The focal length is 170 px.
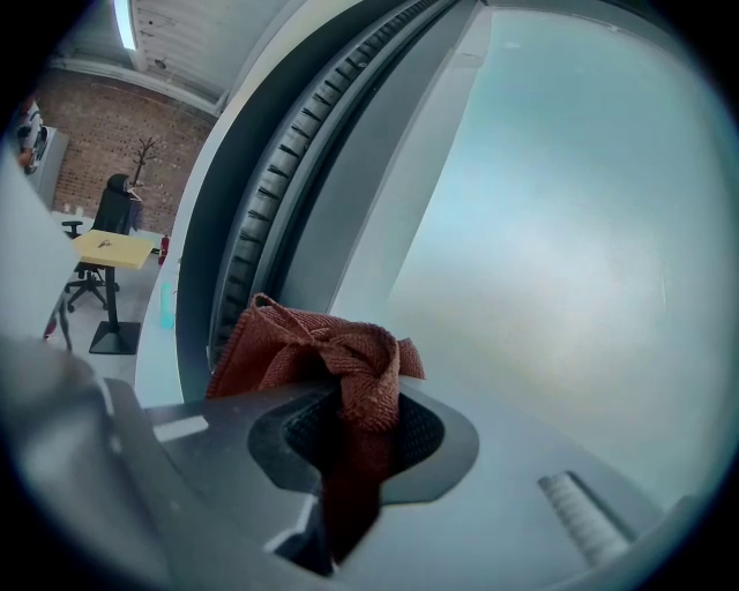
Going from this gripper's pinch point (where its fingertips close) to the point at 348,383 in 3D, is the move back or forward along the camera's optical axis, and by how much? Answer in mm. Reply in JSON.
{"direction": "back", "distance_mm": 28}

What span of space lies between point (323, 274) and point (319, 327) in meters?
0.05

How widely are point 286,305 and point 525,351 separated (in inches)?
6.09

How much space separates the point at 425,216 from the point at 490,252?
0.164 ft

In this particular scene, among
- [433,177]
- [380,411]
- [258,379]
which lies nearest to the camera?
[380,411]

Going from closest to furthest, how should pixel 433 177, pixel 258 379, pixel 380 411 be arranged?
pixel 380 411
pixel 258 379
pixel 433 177

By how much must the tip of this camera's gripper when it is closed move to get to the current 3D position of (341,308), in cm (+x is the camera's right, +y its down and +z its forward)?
(-1.7, -3.7, 4.1)

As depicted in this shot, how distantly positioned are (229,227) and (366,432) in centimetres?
15.1

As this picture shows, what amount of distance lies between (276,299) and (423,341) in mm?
103

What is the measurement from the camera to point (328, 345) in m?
0.09

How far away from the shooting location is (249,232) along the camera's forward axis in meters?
0.09

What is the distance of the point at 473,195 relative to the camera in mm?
97

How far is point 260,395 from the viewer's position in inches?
2.55

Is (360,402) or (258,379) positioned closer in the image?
(360,402)

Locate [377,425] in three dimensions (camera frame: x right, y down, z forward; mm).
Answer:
(4, 62, 68)

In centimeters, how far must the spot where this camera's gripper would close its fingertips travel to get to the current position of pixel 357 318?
4.4

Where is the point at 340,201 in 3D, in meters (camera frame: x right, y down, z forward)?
(-0.020, -0.062, 0.115)

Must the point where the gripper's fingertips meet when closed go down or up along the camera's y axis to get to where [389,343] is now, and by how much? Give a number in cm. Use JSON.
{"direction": "up", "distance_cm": 2.7}

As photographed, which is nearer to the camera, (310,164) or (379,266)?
(310,164)

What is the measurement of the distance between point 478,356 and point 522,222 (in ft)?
0.27

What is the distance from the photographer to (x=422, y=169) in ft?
0.39

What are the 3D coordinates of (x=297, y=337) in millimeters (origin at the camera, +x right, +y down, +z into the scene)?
(-39, 26, 91)

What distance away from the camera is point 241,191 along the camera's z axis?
9.6 centimetres

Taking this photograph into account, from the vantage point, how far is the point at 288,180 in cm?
9.2

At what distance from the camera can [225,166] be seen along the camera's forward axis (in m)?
0.08

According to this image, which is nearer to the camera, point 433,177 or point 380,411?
point 380,411

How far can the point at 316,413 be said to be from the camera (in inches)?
2.65
